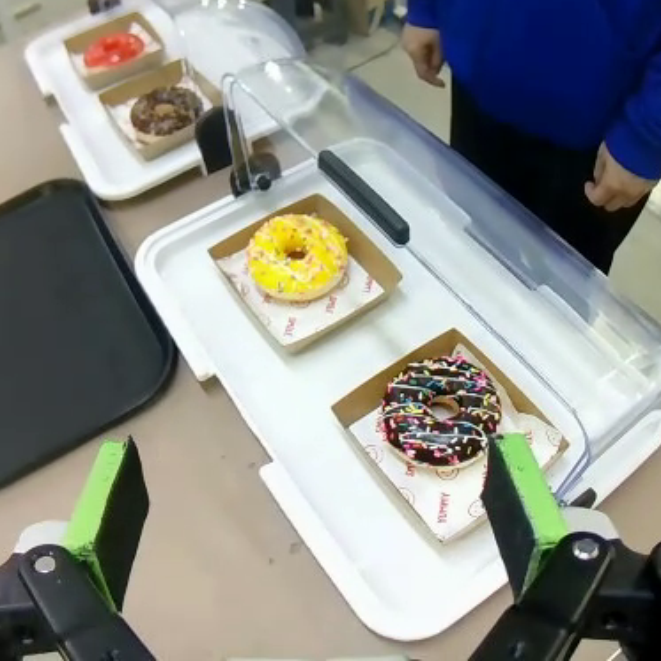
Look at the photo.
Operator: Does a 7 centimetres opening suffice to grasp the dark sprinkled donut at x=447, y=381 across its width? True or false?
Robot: False.
